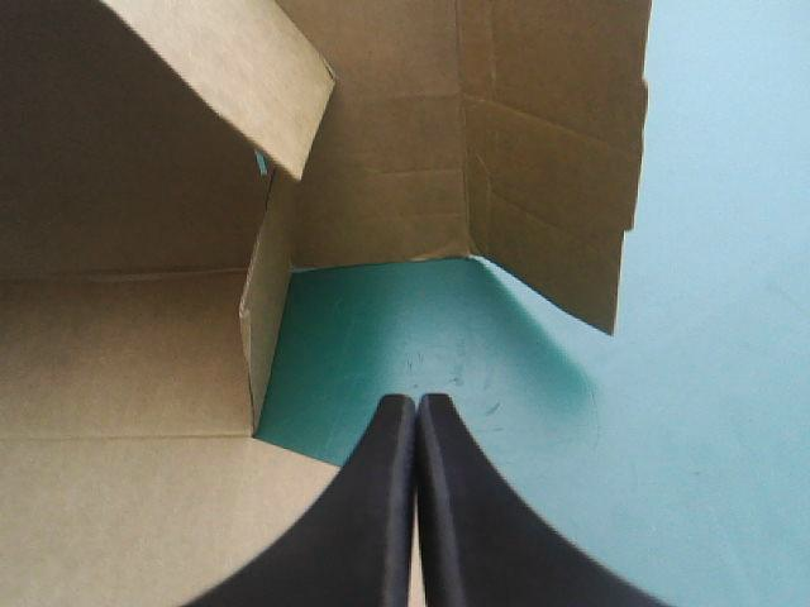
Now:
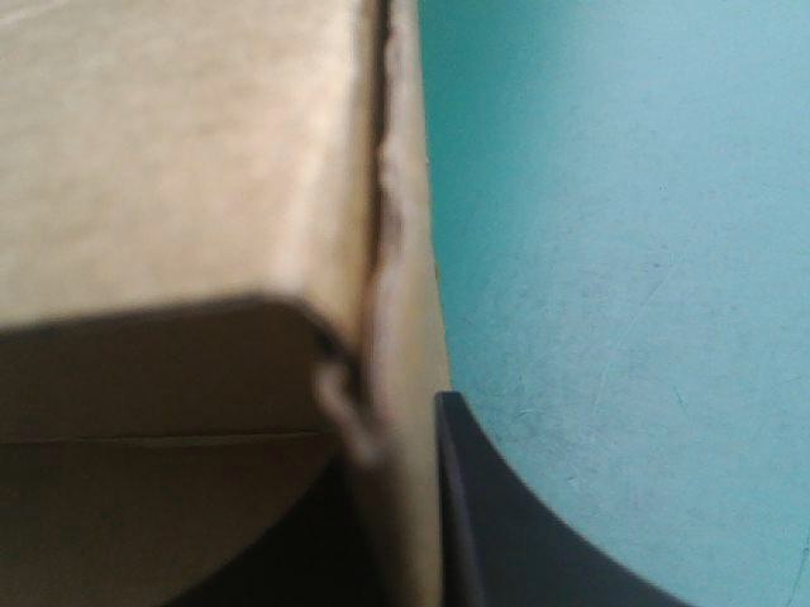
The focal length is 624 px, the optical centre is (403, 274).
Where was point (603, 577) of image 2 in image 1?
on the gripper
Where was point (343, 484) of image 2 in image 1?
on the gripper
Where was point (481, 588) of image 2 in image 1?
on the gripper
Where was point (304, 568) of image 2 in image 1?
on the gripper
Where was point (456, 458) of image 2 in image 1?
on the gripper
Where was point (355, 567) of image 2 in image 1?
on the gripper
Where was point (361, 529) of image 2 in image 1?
on the gripper
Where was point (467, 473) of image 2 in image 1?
on the gripper
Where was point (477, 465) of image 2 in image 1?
on the gripper
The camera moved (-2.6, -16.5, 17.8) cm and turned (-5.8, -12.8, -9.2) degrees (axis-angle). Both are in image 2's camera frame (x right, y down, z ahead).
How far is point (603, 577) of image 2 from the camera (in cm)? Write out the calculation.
Same point in image 1: it moves with the camera, so can't triangulate
Depth ≈ 6.4 cm
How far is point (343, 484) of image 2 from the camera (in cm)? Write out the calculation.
Same point in image 1: it moves with the camera, so can't triangulate
Depth ≈ 8.6 cm
